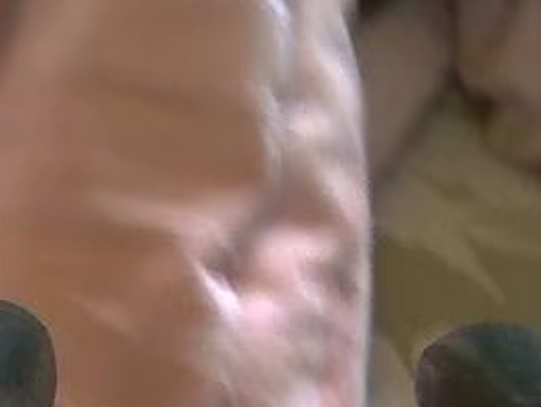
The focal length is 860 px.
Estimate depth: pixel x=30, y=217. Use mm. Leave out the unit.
170
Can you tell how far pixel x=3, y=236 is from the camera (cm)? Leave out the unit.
17.4
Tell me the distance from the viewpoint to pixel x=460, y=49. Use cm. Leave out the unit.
26.3
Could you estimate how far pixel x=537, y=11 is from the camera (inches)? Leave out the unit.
9.9
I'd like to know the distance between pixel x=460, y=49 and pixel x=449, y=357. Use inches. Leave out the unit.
7.1
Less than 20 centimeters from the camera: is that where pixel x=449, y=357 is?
yes
